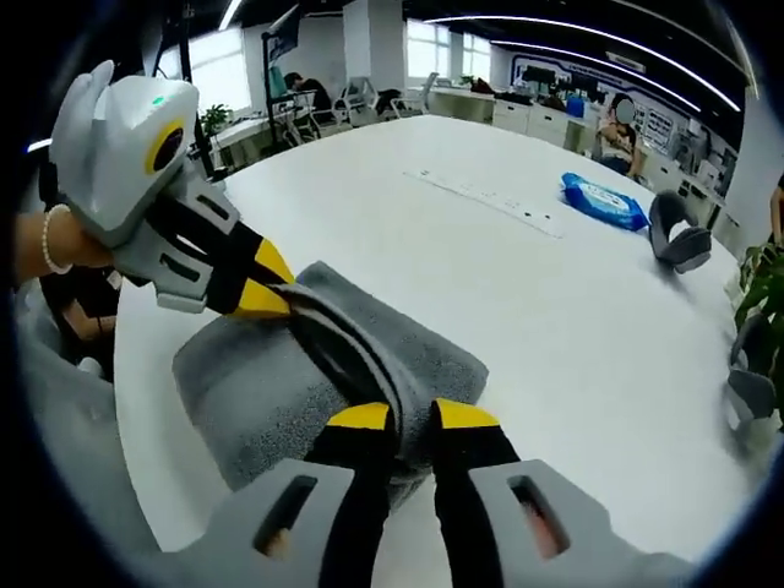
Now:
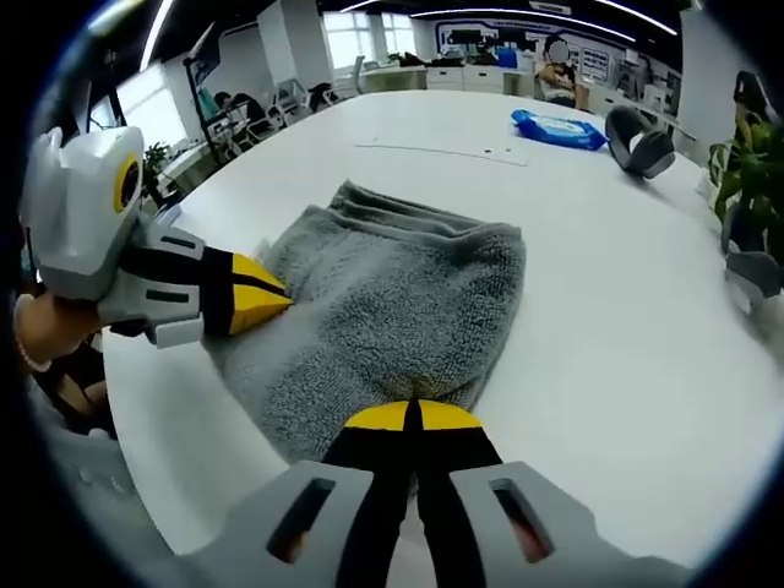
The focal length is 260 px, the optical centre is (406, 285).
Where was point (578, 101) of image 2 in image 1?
[634, 166]
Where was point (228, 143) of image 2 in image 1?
[288, 125]
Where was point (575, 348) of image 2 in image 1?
[541, 435]
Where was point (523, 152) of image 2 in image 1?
[562, 222]
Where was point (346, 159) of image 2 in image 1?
[391, 187]
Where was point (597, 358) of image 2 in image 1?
[558, 449]
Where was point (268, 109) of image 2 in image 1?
[335, 101]
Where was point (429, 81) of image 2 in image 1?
[495, 113]
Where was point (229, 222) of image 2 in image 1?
[268, 217]
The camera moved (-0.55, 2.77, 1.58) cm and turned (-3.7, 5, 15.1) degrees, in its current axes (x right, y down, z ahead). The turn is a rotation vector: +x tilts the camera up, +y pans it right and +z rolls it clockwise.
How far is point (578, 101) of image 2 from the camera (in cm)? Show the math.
Same point in image 1: (634, 166)
Lens distortion: too large to triangulate
Depth by eye ≈ 124.5 cm
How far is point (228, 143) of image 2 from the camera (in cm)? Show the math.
Same point in image 1: (288, 125)
Lens distortion: too large to triangulate
Depth by eye ≈ 152.7 cm
